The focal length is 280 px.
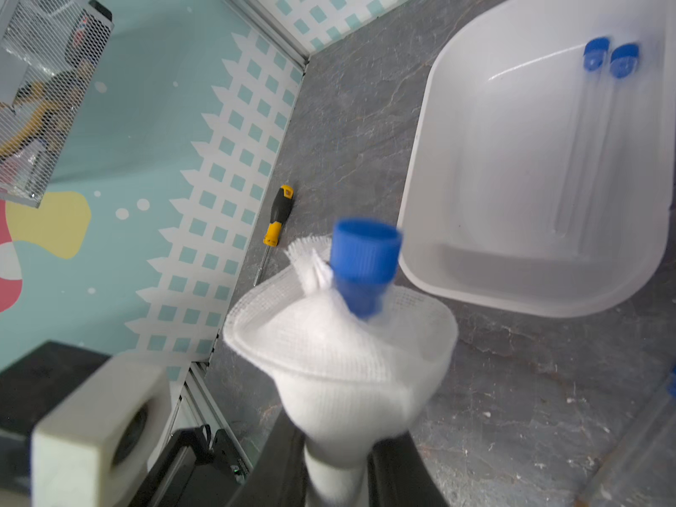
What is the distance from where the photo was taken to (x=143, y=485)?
0.136 m

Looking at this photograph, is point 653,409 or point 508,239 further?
point 508,239

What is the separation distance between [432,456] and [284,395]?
0.816 ft

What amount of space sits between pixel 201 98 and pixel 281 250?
35.4cm

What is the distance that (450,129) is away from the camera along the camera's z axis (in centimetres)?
30.0

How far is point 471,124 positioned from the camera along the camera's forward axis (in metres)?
0.306

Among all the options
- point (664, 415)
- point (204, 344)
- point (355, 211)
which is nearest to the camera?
point (664, 415)

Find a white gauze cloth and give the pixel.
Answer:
(340,364)

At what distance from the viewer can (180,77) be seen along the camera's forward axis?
21.65 inches

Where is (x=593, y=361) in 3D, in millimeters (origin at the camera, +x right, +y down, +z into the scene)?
(178, 70, 201)

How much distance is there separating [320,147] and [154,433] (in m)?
0.477

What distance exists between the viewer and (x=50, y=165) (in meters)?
0.356

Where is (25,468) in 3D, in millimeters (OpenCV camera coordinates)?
(-88, 57, 81)

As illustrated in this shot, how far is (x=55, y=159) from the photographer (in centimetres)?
35.8

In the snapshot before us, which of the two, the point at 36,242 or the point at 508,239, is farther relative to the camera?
the point at 36,242

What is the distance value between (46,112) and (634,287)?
0.582 meters

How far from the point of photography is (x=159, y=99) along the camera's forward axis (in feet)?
1.748

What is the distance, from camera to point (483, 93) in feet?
0.998
